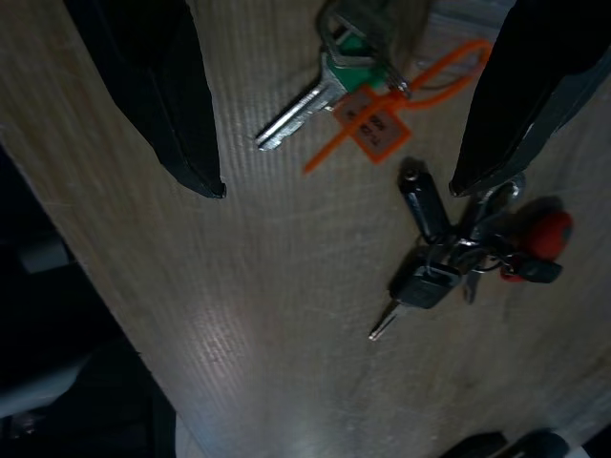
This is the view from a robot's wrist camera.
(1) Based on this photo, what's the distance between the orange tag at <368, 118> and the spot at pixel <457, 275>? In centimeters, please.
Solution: roughly 11.6 cm
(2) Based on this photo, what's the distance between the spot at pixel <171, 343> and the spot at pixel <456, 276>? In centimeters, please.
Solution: roughly 15.9 cm
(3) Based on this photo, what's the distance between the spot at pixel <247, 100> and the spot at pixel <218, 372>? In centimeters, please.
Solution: roughly 17.0 cm
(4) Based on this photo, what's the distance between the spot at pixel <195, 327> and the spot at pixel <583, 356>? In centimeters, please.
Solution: roughly 40.8 cm
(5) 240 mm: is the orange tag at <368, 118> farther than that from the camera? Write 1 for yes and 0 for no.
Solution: 0
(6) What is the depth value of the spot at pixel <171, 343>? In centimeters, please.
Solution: roughly 20.3 cm
